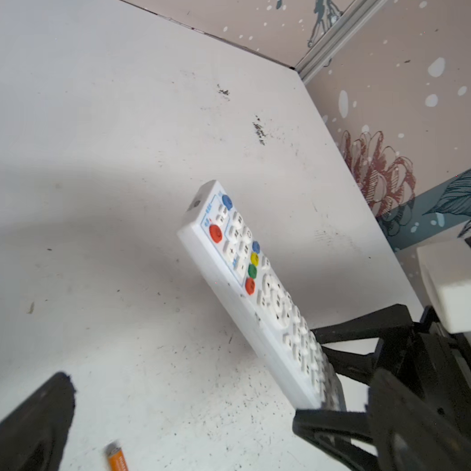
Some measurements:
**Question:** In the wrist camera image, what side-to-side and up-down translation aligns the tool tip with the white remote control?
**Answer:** Roughly 0.5 centimetres right and 0.7 centimetres up.

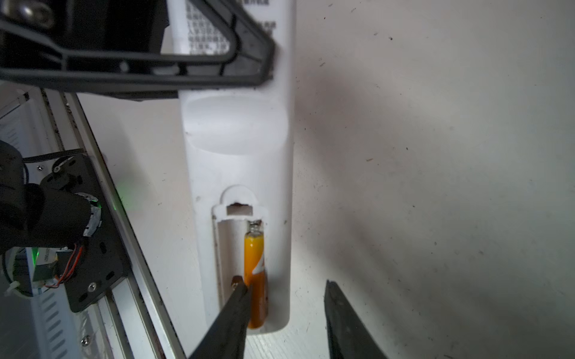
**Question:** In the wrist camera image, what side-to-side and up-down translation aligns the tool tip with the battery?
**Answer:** Roughly 1.4 centimetres left and 0.6 centimetres up.

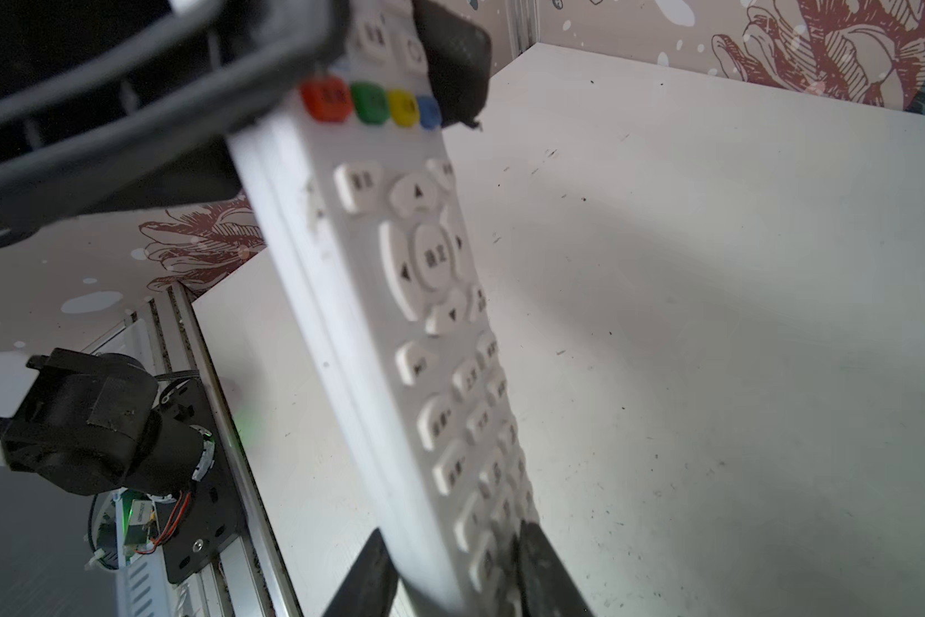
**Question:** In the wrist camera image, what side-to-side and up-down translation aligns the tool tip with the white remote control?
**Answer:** Roughly 1.7 centimetres left and 8.3 centimetres up.

